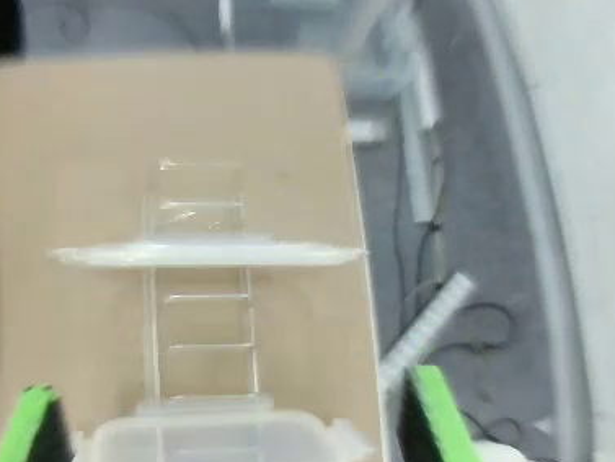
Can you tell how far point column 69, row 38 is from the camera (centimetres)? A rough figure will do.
150 cm
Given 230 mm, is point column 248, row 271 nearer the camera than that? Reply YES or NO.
NO
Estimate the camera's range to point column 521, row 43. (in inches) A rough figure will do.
71 in
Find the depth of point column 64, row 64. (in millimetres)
558 mm
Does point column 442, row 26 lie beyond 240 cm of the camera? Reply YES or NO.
NO
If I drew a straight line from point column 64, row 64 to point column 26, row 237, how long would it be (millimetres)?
186 mm
